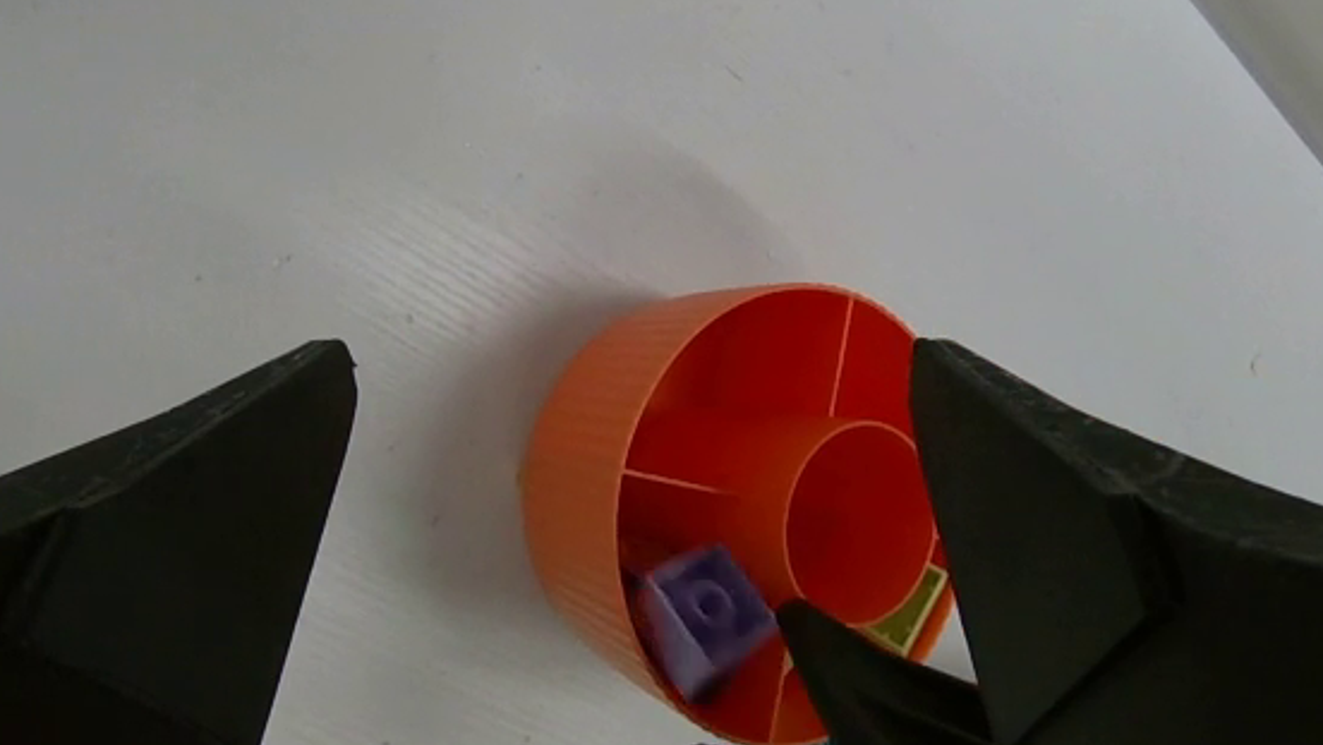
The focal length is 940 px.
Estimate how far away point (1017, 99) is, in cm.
51.3
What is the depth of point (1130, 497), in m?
0.082
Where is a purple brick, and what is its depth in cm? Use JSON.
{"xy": [705, 609], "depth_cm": 28.2}
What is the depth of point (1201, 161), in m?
0.600
